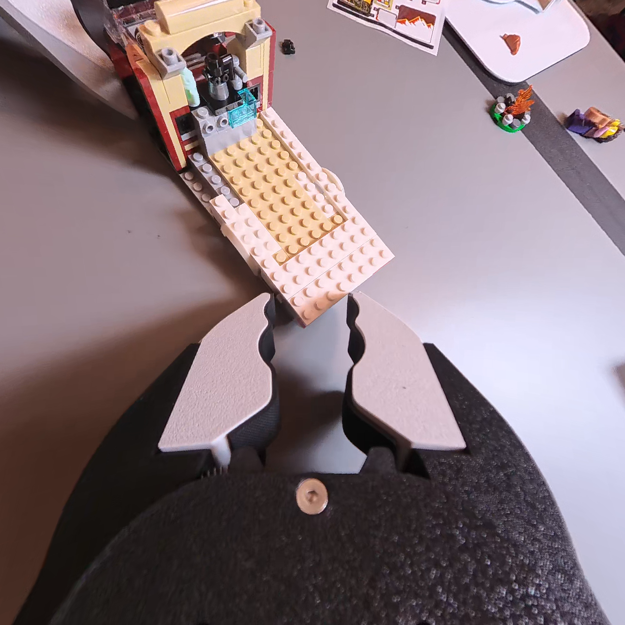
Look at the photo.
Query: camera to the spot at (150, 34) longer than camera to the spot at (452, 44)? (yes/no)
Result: no
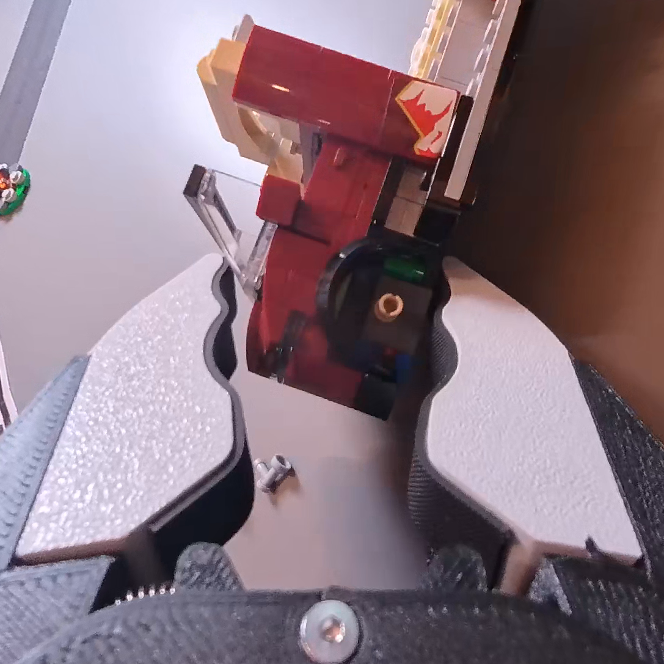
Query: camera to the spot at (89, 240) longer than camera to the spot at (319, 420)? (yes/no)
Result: yes
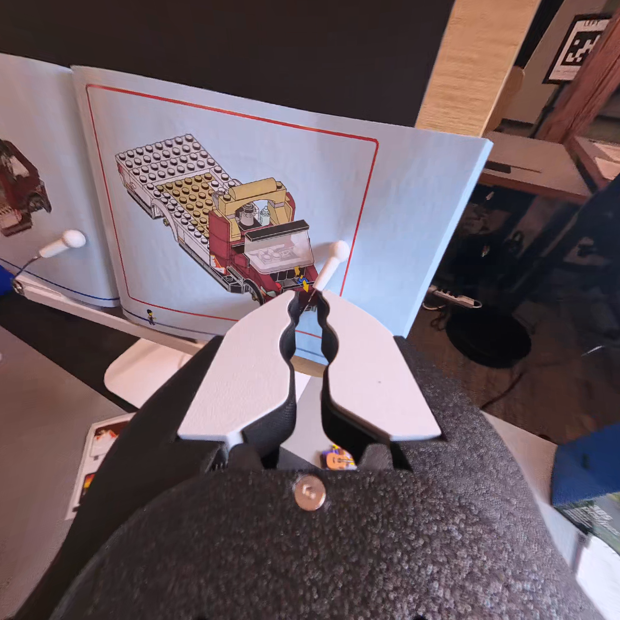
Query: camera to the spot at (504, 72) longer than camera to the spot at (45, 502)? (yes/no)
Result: no
